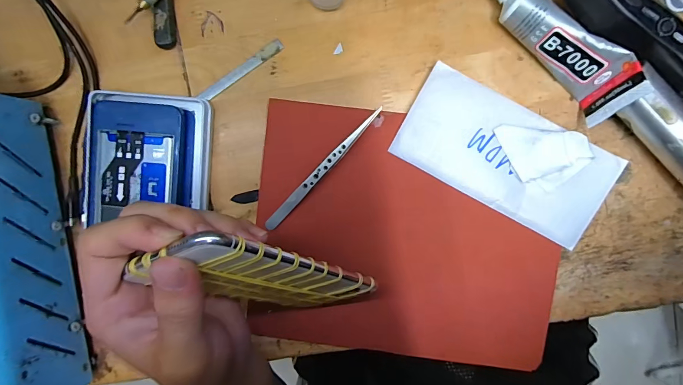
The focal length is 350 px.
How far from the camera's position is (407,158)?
0.278 metres

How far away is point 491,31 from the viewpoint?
0.278m

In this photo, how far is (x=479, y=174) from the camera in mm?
277

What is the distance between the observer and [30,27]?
310 mm

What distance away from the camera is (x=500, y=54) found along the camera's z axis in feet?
0.918

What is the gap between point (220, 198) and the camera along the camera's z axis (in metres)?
0.300

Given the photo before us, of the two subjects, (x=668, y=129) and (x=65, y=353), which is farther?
(x=65, y=353)

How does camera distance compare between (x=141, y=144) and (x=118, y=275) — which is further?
(x=141, y=144)

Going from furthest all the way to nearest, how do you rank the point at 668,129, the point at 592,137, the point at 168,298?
the point at 592,137
the point at 668,129
the point at 168,298

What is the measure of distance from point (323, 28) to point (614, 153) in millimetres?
258

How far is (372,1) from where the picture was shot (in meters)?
0.277

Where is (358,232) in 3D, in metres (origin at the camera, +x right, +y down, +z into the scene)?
(0.014, 0.033, 0.288)

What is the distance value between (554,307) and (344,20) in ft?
0.966

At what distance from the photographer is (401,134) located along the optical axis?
0.277 m

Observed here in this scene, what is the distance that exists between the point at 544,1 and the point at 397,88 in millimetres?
117

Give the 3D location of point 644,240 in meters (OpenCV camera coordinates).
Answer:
(0.250, 0.039, 0.286)

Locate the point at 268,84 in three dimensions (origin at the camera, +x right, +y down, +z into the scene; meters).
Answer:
(-0.060, -0.089, 0.286)

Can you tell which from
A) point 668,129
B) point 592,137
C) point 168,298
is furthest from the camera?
point 592,137

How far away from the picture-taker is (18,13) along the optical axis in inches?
12.02

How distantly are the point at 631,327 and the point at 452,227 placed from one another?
1192 millimetres

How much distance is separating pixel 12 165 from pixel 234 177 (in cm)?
15.5

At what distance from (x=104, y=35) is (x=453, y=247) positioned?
1.109 feet
